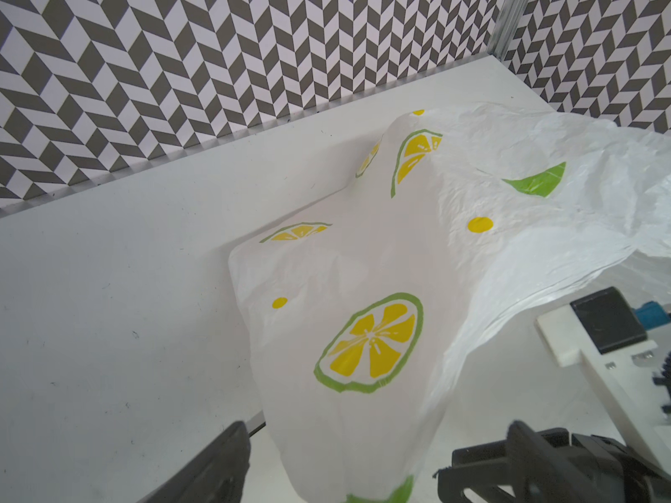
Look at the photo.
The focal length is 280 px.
As for the surface at (271,107) and the surface at (38,233), the farther away is the surface at (271,107).
When the surface at (74,477) and the surface at (137,42) are compared by camera distance, the farther is the surface at (137,42).
The camera sees the surface at (323,182) at a depth of 422 millimetres.
In the real scene, the surface at (38,233) and the surface at (271,107) are separated by 334 millimetres, point to point.
Between the surface at (226,190) and the surface at (164,423), the nearer to the camera turns out to be the surface at (164,423).
A straight line from the surface at (226,190) to the surface at (164,423) would be 268 millimetres long.
The surface at (323,182) and the surface at (137,42) are 244 millimetres apart.
